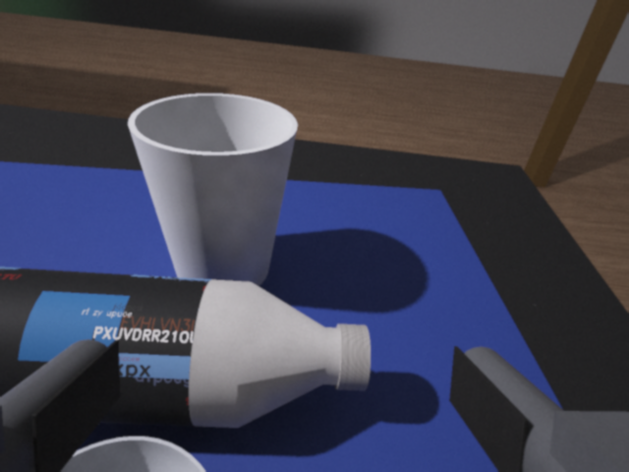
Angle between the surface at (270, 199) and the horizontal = 83 deg
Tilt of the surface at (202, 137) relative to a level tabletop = 83 deg
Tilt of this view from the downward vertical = 54 deg
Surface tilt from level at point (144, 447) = 86 deg
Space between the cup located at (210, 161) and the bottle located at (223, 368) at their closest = 3 cm
